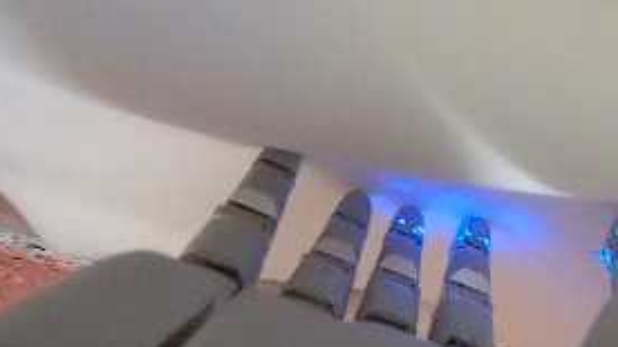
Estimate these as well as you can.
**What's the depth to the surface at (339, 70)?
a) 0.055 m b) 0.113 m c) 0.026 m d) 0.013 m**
b)

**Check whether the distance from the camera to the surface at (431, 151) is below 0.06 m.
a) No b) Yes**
a)

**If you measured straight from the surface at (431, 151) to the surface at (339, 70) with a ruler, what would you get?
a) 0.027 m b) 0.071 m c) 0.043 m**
a)

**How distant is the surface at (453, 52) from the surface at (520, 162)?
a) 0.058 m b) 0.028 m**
b)

